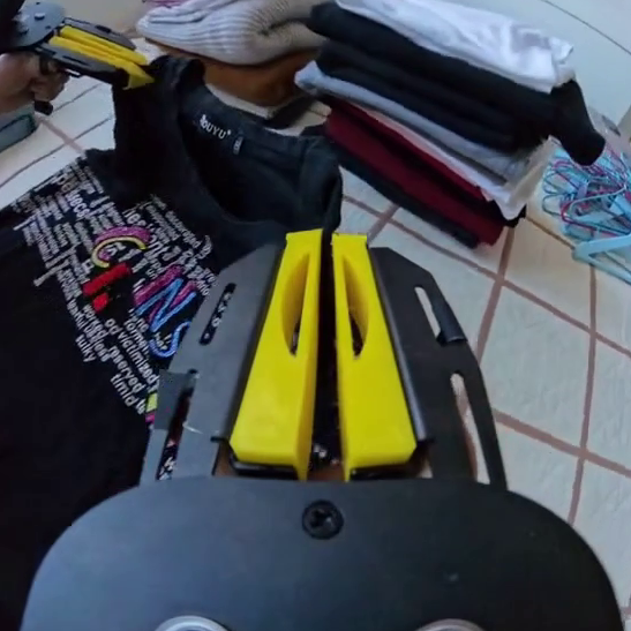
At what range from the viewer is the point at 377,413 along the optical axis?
6.9 cm

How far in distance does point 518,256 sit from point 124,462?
585mm

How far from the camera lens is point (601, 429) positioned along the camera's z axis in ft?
1.04

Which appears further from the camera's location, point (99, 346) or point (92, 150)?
point (92, 150)

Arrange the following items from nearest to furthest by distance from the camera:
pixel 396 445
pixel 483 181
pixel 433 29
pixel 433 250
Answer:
pixel 396 445, pixel 433 29, pixel 483 181, pixel 433 250

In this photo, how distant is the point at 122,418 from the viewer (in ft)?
0.88

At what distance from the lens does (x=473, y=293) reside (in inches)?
15.83

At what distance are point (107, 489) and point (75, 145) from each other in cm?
59.2

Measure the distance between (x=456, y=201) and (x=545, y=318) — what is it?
216mm

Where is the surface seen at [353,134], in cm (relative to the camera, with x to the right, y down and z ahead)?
(5.6, -27.1, 43.4)

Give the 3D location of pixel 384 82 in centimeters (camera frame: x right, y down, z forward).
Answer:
(8.3, -28.3, 32.3)

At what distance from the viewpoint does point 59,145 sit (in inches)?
18.03

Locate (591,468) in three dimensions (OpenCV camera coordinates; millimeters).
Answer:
(341, 205, 290)

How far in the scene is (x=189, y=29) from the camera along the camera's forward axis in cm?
41.5

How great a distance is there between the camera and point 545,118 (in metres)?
0.23

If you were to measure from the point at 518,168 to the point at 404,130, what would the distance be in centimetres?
15.9

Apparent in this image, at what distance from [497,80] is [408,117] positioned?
116 millimetres

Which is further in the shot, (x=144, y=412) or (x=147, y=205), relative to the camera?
(x=147, y=205)

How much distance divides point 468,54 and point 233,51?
38.7 centimetres

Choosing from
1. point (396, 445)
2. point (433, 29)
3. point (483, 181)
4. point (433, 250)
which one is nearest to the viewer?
point (396, 445)

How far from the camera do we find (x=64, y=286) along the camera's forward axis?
317mm

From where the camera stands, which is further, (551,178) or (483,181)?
(551,178)

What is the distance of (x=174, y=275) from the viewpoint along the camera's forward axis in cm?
34.4
